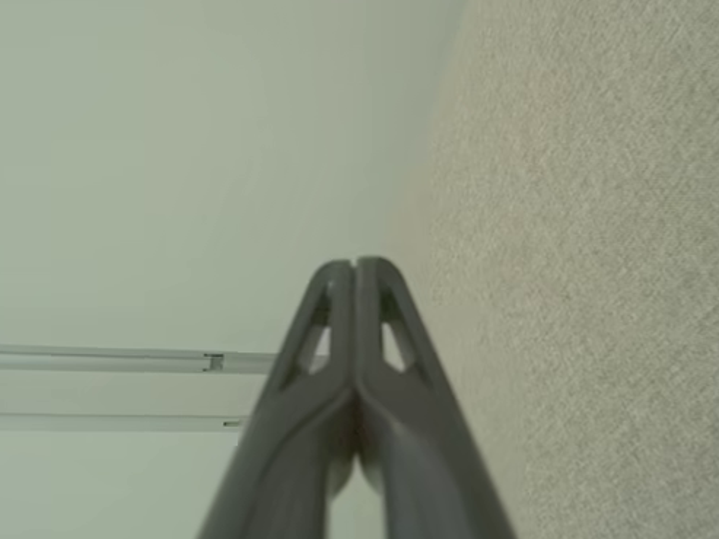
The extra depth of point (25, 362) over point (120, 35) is 0.423m.
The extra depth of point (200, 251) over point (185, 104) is 0.208m.
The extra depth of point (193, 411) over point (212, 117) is 0.390m.
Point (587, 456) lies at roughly 0.258m from the camera.
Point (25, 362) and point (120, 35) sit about 0.656m from each other.
